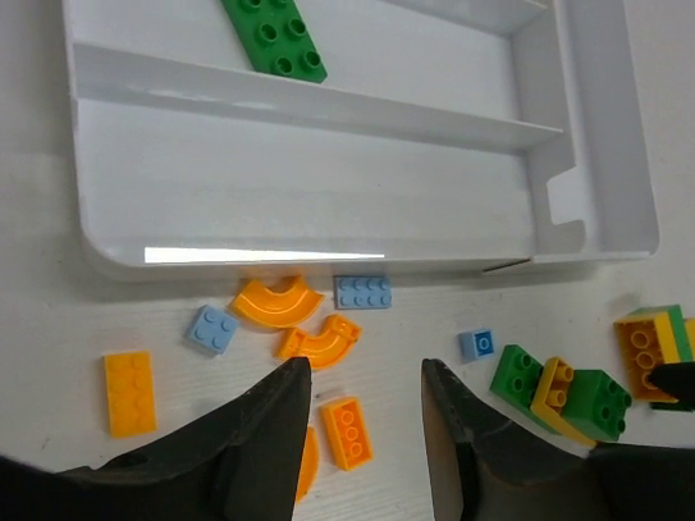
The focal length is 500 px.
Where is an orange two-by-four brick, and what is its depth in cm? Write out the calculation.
Pixel: (128, 374)
Opposite edges: (126, 354), (134, 434)
Apparent span = sqrt((134 - 126)**2 + (434 - 354)**2) = 80 px
Physical span ~ 3.1 cm
Distance from the camera = focal length * physical span / apparent span = 500 * 3.1 / 80 = 19.4 cm
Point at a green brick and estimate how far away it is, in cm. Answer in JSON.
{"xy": [270, 28], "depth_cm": 23.0}
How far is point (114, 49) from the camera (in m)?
0.18
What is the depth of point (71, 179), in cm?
19.3
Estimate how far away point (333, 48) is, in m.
0.26
